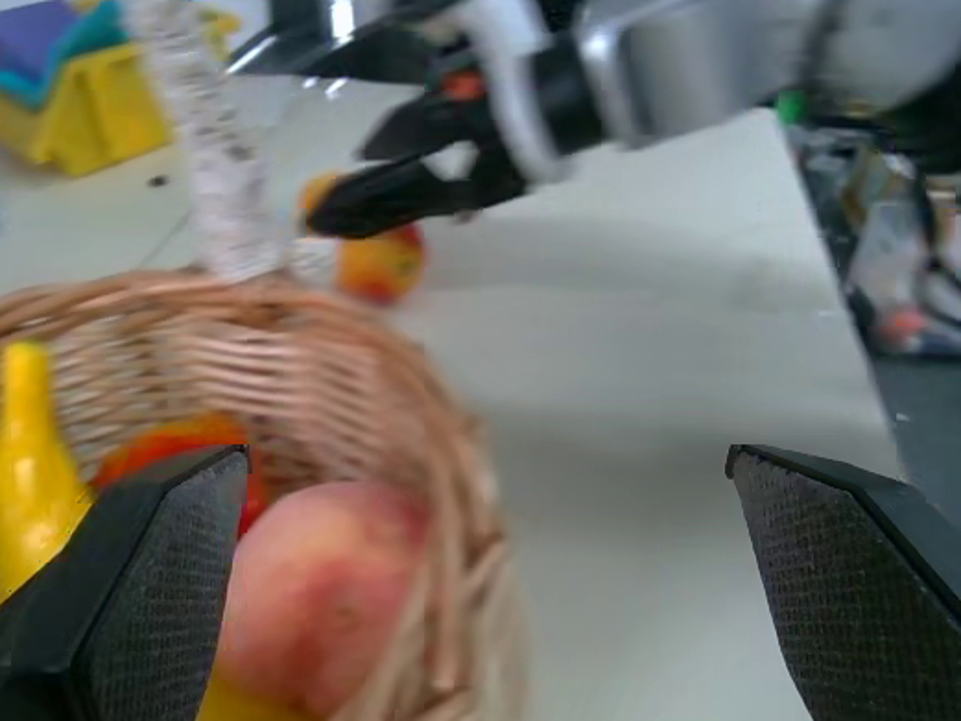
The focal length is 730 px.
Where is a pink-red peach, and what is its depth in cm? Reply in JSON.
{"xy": [321, 590], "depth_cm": 17.6}
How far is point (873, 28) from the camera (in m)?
0.23
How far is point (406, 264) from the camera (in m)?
0.38
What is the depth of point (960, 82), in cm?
23.4
